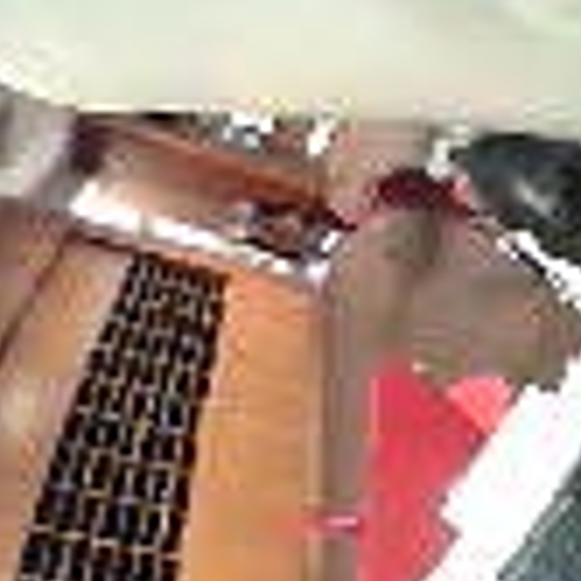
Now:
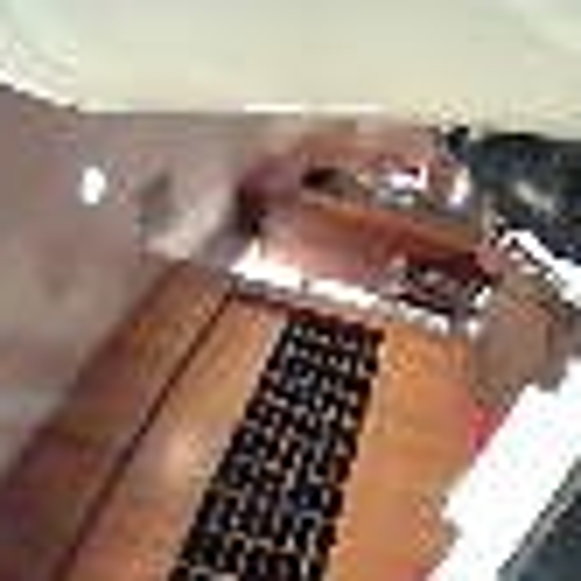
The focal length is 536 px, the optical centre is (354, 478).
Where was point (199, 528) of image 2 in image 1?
[52, 487]
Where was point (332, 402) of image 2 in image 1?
[178, 349]
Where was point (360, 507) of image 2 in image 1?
[216, 457]
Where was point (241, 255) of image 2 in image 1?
[77, 194]
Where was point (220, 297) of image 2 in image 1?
[57, 240]
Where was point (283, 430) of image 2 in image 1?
[130, 380]
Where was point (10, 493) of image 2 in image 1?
out of view
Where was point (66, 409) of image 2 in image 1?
out of view
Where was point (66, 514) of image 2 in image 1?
out of view
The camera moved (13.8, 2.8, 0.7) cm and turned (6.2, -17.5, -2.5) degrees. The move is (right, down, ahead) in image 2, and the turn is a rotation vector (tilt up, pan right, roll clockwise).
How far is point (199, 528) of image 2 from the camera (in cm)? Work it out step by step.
Match in image 1: (52, 487)
Lens distortion: too large to triangulate
Estimated depth ≈ 322.7 cm
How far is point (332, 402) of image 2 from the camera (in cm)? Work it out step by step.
Match in image 1: (178, 349)
Lens distortion: too large to triangulate
Estimated depth ≈ 386.8 cm
